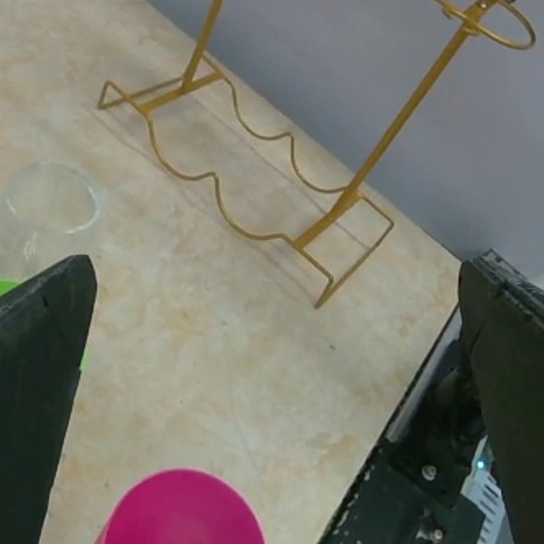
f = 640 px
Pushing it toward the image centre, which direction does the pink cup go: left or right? Right.
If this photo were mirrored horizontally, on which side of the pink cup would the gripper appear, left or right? Left.
